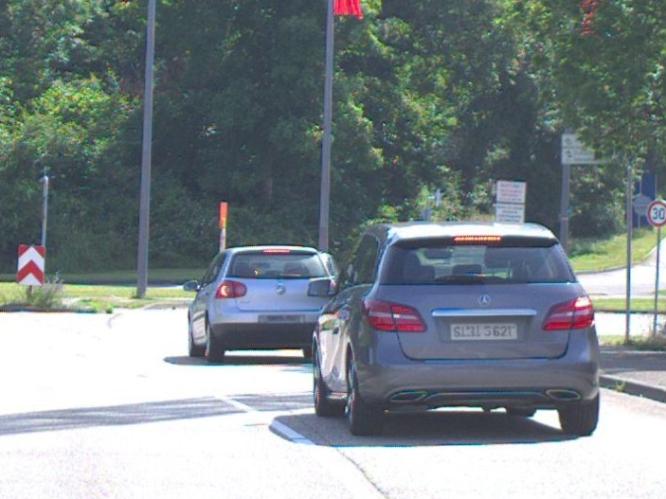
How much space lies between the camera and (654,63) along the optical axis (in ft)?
135

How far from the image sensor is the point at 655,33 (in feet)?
136

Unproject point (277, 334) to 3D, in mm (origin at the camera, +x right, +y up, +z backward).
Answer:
(-680, -1042, -39817)

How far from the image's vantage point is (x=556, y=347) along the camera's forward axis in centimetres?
2218

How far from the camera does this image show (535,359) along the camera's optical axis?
873 inches

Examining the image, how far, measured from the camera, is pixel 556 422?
2210cm

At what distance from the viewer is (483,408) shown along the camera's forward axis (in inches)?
868

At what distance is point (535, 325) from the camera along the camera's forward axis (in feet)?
72.6

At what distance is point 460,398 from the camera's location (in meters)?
22.1

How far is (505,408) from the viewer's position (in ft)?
72.3
